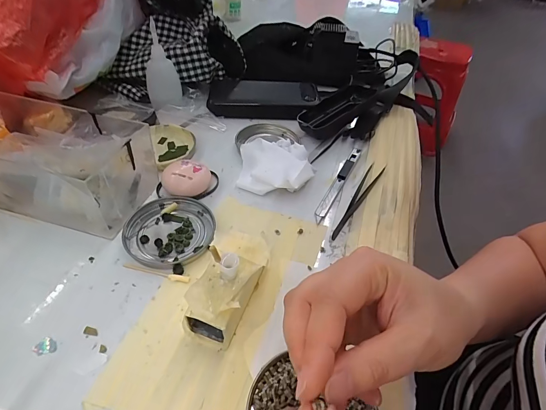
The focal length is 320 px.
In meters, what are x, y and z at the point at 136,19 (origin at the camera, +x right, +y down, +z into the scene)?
(-0.191, -0.261, 0.455)

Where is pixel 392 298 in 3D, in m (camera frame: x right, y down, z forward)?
(0.065, 0.051, 0.176)

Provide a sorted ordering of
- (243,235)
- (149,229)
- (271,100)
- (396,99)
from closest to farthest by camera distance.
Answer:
(243,235) → (149,229) → (271,100) → (396,99)

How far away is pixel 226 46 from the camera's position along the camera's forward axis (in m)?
0.494

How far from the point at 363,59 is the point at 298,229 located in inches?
15.66

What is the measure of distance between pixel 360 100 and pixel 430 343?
14.32 inches

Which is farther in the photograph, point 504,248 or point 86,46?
point 86,46

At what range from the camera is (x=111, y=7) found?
0.405 metres

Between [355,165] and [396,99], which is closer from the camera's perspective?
[355,165]

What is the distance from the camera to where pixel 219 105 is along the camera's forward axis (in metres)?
0.435

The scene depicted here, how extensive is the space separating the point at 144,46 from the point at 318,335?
46.3 cm

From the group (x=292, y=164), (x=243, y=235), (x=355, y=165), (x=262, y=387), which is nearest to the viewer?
(x=262, y=387)

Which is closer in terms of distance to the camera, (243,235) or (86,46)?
(243,235)

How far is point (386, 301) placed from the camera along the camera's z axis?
177mm

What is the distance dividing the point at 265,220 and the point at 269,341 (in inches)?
4.62

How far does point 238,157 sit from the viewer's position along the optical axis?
14.87 inches

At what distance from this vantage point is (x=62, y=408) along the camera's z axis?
198mm

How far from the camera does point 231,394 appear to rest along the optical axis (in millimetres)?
211

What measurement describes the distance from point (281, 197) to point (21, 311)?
0.238m

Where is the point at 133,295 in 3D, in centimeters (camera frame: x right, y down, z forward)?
(-11.1, 7.2, 25.6)

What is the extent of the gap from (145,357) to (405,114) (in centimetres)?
45.7

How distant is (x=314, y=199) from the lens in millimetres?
342

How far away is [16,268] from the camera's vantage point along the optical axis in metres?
0.269
